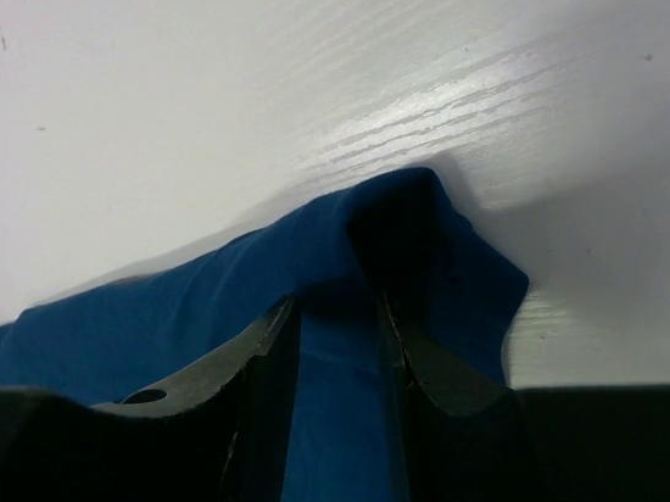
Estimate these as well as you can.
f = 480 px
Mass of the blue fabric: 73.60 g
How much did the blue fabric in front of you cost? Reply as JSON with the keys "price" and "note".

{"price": null, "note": "The price can't be told from the photo."}

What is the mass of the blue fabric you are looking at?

73.60 g

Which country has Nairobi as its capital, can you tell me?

Kenya

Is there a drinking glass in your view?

No, I don't see a drinking glass.

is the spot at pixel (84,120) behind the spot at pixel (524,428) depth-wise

Yes.

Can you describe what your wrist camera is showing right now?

A dark blue piece of fabric lies folded on a pale, slightly shiny surface with a few small dark marks. My two black gripper fingers reach in from the bottom of the view, over the fabric. The lighting is rather dim, with a soft reflection on the surface.

